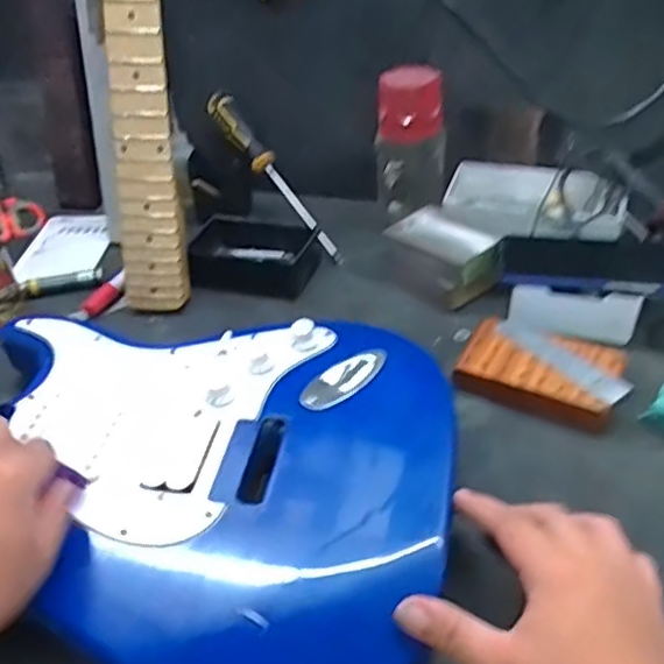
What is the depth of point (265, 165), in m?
0.750
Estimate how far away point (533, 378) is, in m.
0.560
